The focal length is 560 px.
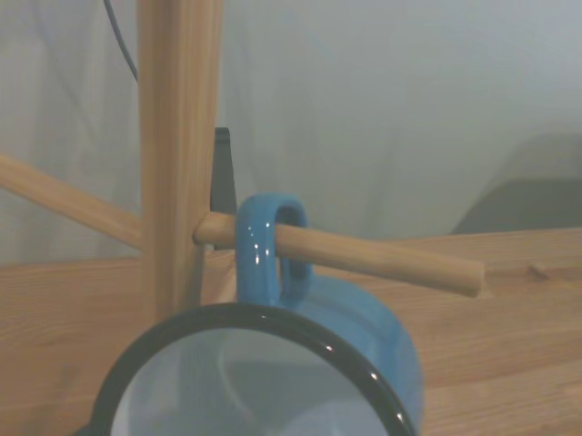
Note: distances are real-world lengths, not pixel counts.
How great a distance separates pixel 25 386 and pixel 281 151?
0.489m

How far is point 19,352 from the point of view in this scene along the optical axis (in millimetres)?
380

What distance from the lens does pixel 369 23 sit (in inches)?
26.97

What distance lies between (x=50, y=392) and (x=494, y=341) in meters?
0.334

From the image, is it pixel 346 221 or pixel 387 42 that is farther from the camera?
pixel 346 221

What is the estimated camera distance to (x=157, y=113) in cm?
14.1

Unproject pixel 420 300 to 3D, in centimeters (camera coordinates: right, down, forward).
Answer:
(11.3, 6.8, 48.2)

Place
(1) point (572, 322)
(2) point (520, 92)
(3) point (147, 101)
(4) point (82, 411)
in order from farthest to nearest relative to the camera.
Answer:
(2) point (520, 92) > (1) point (572, 322) > (4) point (82, 411) > (3) point (147, 101)

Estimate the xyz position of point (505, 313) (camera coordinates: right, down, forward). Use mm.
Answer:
(186, 80, 485)

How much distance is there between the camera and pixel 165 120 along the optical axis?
0.462 feet

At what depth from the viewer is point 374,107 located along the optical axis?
0.769 meters

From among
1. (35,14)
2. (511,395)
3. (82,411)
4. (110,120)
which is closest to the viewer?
(82,411)

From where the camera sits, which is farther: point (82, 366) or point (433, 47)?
point (433, 47)

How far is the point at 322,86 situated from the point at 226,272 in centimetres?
35.1

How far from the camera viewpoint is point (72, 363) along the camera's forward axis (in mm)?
380

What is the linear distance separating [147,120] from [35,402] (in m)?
0.282

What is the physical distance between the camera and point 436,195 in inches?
36.00

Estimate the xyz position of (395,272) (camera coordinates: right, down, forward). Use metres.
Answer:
(0.028, 0.014, 0.149)

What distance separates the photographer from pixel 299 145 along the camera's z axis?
778 millimetres

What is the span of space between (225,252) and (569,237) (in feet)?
1.194

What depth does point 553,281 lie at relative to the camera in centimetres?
53.1

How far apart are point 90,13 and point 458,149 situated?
55.0 cm
